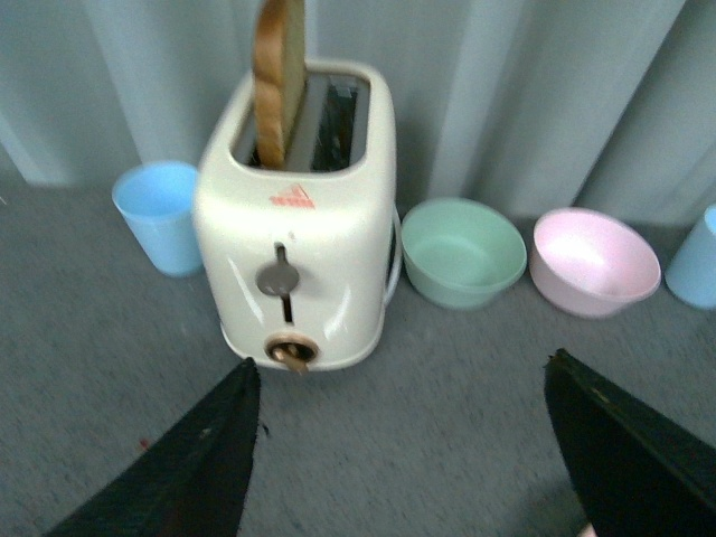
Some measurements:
1. If the robot was trying to centre the blue cup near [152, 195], did its aim overshoot to the left?
no
2. Which direction, left or right, in the camera's frame, would you tell someone to slide the gripper so it sits level with the toaster side to side?
left
3. If a tracker's offset is estimated x minus true x (rightward positive), and it put the estimate on the blue cup when the truth was the toaster, is the offset negative or positive?
negative
4. If the camera's view of one object were obstructed by the other after lining them up, which would be getting obstructed, the toaster or the blue cup?
the blue cup
